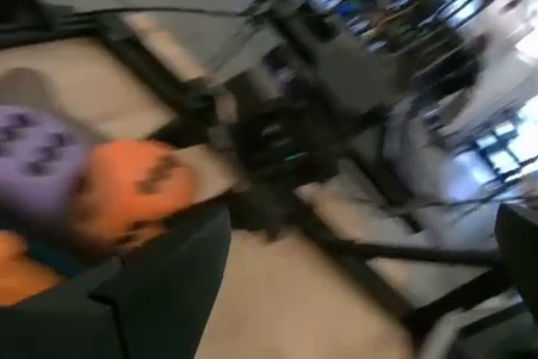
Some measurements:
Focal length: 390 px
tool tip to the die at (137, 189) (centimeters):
26
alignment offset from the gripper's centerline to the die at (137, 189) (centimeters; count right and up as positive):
[-16, -8]
